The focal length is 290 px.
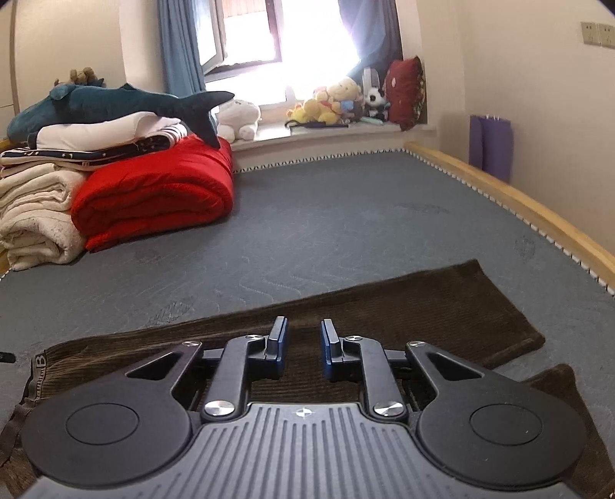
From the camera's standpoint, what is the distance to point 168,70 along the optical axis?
135.7 cm

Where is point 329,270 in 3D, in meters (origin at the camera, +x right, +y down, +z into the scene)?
(0.045, 0.023, 0.579)

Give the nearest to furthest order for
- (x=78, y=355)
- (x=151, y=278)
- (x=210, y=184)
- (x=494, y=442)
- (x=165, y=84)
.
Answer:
(x=494, y=442) → (x=78, y=355) → (x=151, y=278) → (x=210, y=184) → (x=165, y=84)

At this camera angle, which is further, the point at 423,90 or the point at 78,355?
the point at 423,90

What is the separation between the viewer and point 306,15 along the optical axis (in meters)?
1.476

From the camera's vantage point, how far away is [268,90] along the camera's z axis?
5.779ft

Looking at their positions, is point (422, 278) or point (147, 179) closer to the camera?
point (422, 278)

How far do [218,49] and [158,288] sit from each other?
1321mm

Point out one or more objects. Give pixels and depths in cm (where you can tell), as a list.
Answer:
- wooden bed rail (519,200): 64.9 cm
- plush shark (115,103): 76.4 cm
- grey mattress (346,214): 79.2 cm
- waistband (37,362)

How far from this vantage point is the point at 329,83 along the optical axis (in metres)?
1.293

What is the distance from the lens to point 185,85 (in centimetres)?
142.2

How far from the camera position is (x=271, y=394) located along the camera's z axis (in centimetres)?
34.5

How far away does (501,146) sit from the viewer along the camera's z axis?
92.8 cm

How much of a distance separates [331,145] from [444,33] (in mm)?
863

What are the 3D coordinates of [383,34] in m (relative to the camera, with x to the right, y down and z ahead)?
(0.452, -1.336, 1.283)

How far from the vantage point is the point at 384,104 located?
129.2 centimetres

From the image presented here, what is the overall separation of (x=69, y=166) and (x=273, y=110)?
1210 millimetres

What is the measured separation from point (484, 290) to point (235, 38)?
2191 mm
